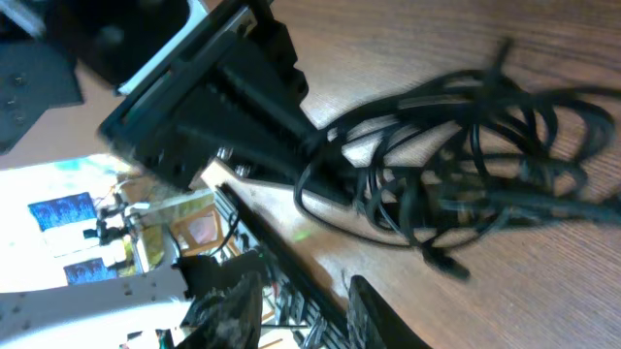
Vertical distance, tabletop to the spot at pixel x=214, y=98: 174mm
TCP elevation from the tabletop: 182mm
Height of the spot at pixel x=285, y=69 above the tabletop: 118mm
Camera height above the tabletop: 228mm
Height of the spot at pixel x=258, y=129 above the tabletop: 164mm
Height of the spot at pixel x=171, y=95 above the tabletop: 188mm
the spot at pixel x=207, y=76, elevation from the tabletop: 173mm
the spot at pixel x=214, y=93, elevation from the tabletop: 173mm
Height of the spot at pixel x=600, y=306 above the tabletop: 0mm
